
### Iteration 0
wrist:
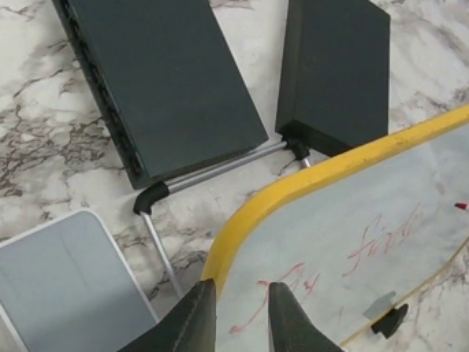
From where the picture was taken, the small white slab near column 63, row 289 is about 276 millimetres away.
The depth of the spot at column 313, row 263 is 203 millimetres.
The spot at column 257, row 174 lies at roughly 395 millimetres from the camera.

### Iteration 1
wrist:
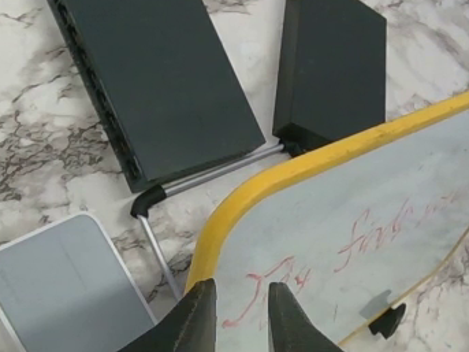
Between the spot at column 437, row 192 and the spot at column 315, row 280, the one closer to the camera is the spot at column 315, row 280.
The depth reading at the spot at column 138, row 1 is 362 millimetres.
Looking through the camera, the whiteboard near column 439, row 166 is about 243 millimetres away.
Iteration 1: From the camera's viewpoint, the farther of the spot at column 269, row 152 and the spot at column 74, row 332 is the spot at column 269, row 152.
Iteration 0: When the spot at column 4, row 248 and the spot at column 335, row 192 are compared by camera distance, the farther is the spot at column 4, row 248.
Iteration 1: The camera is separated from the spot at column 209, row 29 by 387 millimetres.
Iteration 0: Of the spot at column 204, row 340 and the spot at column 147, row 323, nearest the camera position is the spot at column 204, row 340.
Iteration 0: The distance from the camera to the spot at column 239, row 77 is 383 millimetres.
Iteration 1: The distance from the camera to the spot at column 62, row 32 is 351 millimetres.
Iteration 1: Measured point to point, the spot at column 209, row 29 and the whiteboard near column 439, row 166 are 207 millimetres apart.
